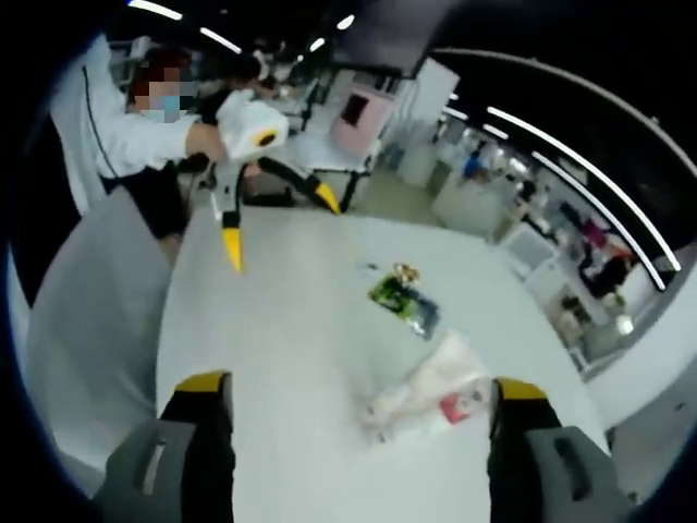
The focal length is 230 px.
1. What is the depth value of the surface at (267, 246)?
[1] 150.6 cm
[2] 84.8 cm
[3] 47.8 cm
3
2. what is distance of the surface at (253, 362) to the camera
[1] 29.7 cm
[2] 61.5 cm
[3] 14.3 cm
1
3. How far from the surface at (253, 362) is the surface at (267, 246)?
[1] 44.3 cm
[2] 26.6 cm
2
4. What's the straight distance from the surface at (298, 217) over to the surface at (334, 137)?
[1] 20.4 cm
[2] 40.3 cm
2
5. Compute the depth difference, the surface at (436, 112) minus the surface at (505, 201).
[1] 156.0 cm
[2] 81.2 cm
2
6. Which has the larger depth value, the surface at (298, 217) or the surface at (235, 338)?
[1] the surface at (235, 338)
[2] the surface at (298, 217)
2
